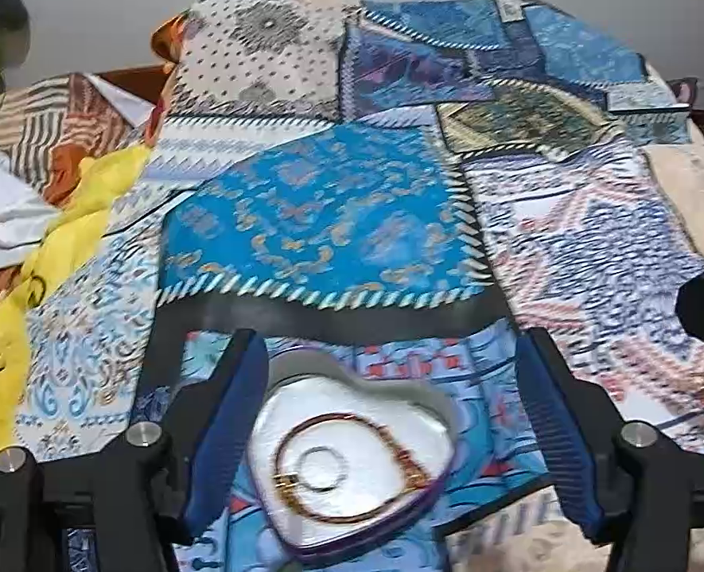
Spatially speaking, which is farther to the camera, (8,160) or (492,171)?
(8,160)

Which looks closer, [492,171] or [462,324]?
[462,324]

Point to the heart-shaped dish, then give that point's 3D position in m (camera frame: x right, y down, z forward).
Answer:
(354, 466), at (0.000, 0.082, 0.210)

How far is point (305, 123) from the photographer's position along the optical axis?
0.56 m

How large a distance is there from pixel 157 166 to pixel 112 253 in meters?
0.23

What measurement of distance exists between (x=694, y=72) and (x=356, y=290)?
211.4cm

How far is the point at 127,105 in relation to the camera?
869 millimetres

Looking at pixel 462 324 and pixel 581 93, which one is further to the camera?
pixel 581 93

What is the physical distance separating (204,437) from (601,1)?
1.86 meters

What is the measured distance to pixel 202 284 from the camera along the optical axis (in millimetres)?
293

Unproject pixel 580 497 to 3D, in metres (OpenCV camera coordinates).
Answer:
(0.038, 0.038, 0.073)

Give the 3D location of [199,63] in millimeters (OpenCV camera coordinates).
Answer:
(-209, -287, 577)

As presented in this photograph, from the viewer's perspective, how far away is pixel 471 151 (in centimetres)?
44.1

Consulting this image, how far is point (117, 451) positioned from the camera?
2.99 inches

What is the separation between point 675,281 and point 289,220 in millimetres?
267

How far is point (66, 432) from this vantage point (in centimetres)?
26.8

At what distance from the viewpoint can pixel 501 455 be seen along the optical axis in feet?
0.69

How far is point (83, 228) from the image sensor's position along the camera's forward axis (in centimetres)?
41.7
